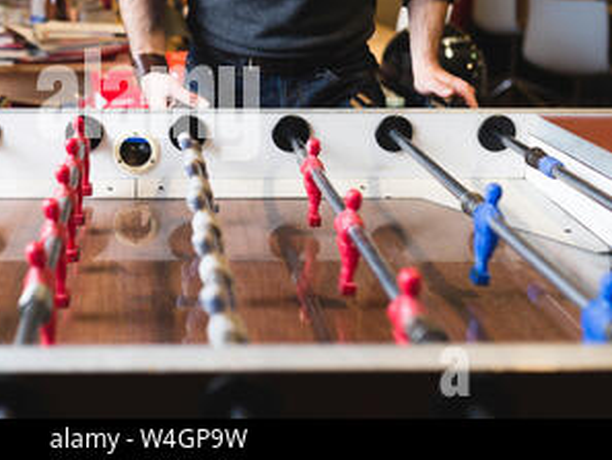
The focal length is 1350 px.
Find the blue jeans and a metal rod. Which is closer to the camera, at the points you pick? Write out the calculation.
Blue jeans: pixel (283, 85), depth ~ 227.6 cm
Metal rod: pixel (497, 223), depth ~ 164.4 cm
Compare the depths: 164.4 < 227.6
Answer: metal rod
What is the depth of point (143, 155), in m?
1.943
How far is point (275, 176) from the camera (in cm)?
196.8
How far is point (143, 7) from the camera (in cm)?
234.4
